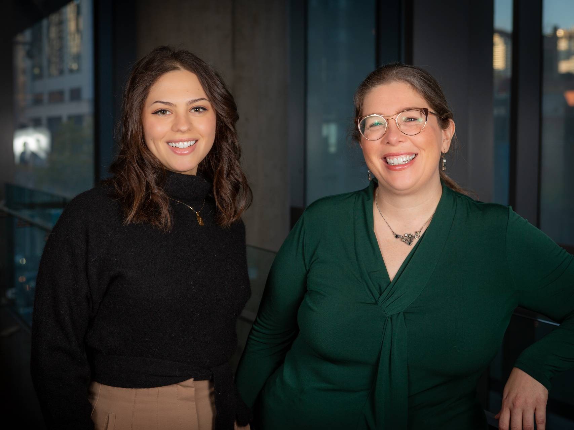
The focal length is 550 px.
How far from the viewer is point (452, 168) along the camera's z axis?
3.25 metres

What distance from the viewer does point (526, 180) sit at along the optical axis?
3.56 m

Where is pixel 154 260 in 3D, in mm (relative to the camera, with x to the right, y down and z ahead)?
(-390, 136, 1630)

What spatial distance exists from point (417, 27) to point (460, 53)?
0.34 meters

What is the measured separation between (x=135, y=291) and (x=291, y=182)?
153 inches

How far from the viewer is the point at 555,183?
3918 millimetres

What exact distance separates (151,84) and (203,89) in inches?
6.7

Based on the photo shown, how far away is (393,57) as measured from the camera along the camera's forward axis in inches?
138

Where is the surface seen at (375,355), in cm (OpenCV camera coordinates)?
(26, 42, 165)

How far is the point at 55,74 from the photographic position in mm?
4551

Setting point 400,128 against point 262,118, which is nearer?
point 400,128

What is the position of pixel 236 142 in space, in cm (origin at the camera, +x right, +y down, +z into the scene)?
(-19, -27, 203)

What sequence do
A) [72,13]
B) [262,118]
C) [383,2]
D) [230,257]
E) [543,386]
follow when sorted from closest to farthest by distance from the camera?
1. [543,386]
2. [230,257]
3. [383,2]
4. [72,13]
5. [262,118]

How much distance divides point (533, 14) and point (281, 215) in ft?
9.40

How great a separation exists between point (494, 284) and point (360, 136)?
0.65 meters

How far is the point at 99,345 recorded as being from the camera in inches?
62.0

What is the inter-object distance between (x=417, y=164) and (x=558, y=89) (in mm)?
2665

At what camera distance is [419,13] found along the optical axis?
3141mm

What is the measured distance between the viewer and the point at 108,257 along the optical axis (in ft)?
5.11

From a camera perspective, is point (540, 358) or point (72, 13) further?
point (72, 13)

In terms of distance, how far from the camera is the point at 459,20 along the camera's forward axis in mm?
3262

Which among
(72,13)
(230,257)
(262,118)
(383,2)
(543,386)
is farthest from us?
(262,118)
